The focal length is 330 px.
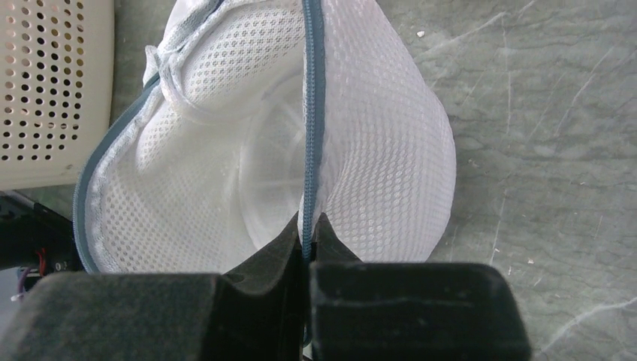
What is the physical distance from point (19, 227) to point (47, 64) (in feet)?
0.825

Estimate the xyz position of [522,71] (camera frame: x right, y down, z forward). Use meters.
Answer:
(0.112, -0.061, 0.183)

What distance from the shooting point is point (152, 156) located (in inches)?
6.77

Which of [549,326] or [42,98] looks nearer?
[549,326]

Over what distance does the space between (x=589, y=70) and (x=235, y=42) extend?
183 mm

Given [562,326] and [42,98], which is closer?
[562,326]

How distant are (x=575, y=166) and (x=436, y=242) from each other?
8.4 centimetres

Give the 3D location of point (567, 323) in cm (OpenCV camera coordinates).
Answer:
(13.6, 8.1, 18.1)

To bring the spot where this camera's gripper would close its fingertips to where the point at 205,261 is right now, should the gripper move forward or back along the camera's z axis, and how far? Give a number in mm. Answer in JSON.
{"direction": "forward", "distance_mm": 39}

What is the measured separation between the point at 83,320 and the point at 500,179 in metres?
0.205

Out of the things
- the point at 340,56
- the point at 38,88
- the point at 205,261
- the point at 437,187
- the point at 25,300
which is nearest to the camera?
the point at 25,300

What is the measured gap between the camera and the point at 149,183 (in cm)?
17.5

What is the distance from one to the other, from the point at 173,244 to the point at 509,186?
0.640ft

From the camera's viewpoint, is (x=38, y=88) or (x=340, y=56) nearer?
(x=340, y=56)

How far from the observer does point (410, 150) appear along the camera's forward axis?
0.469ft

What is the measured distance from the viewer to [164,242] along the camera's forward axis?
178 mm

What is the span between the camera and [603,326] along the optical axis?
0.569ft

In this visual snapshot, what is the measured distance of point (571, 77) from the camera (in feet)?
0.568

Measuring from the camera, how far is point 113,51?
336 millimetres

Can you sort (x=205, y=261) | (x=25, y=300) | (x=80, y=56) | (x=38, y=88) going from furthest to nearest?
(x=80, y=56), (x=38, y=88), (x=205, y=261), (x=25, y=300)

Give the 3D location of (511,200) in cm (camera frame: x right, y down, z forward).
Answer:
(11.0, 1.3, 18.9)

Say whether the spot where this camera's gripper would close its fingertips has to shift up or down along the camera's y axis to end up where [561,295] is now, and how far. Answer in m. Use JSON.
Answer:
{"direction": "down", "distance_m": 0.047}

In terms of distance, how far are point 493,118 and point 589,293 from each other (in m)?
0.109

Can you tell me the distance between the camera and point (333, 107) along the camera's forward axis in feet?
0.365

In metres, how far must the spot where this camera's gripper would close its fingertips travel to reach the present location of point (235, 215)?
0.078

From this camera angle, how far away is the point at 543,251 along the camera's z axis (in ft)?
0.602

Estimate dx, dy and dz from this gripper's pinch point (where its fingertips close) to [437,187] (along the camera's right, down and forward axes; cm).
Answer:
(6.3, -1.4, 1.7)
